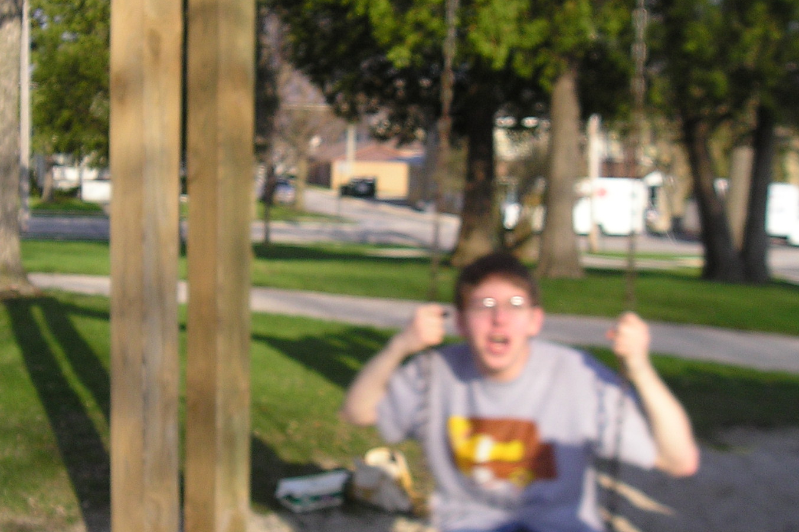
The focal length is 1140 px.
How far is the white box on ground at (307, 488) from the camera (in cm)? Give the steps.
Opposite edges: (275, 491), (349, 479)
True span ~ 39.2 cm
Apparent span = sqrt((349 - 275)**2 + (491 - 479)**2) = 75 px
Distance from the camera = focal length * true span / apparent span = 1140 * 39.2 / 75 = 595.8 cm
